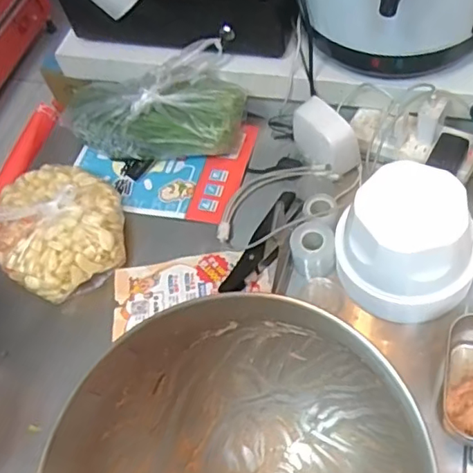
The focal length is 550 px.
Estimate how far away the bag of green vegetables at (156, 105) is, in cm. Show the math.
Opposite edges: (87, 145), (239, 85)
True size ≈ 23.8 cm
Apparent size = √((239 - 87)² + (145 - 85)²) = 163 px
Distance from the camera = focal length · true size / apparent size = 550 · 23.8 / 163 = 80.3 cm
